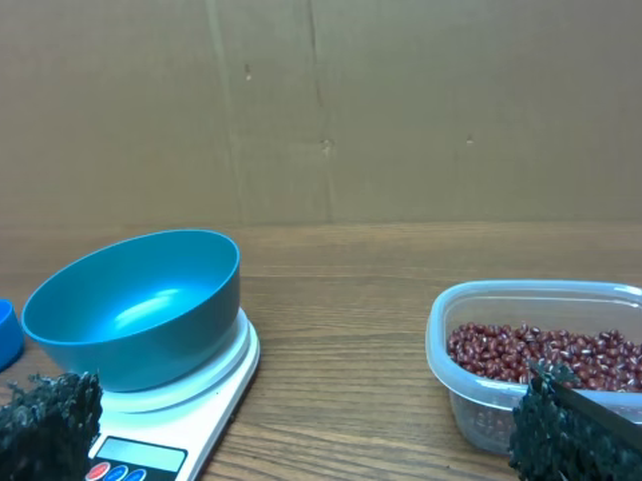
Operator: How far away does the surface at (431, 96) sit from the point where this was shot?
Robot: It's 54.9 centimetres away.
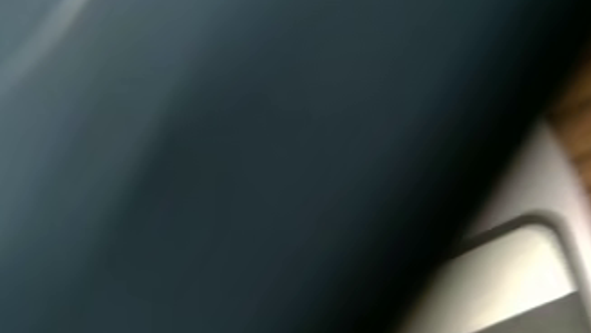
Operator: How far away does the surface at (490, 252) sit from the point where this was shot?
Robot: It's 9.2 centimetres away.
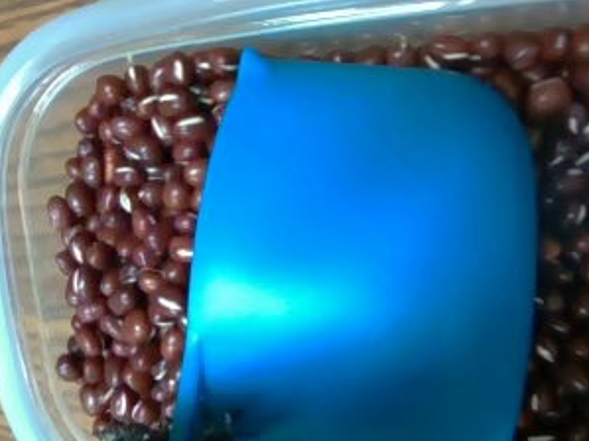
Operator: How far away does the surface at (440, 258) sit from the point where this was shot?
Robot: It's 9.6 centimetres away.
